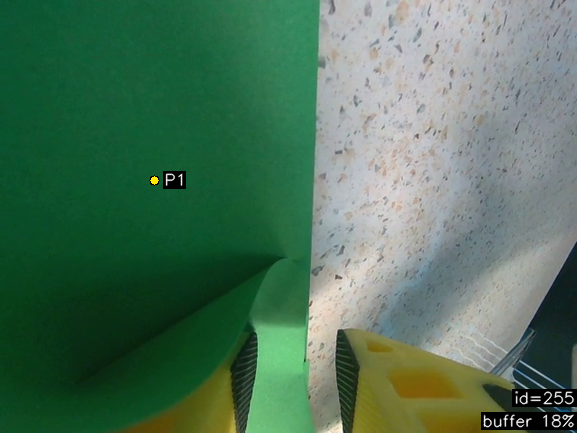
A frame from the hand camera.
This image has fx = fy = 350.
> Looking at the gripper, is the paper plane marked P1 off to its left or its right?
left
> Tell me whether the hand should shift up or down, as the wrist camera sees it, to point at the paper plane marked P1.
up
